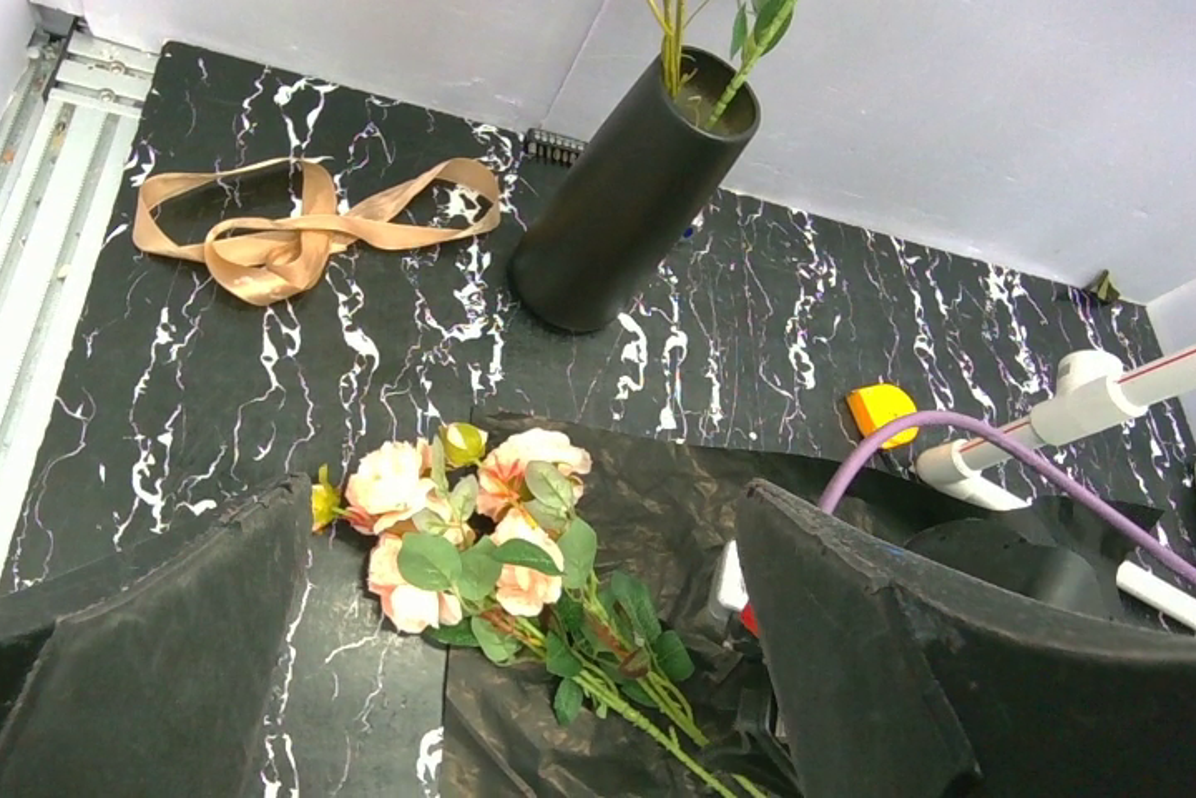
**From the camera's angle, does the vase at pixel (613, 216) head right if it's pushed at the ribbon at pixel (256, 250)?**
No

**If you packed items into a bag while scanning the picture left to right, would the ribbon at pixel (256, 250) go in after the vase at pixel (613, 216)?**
No

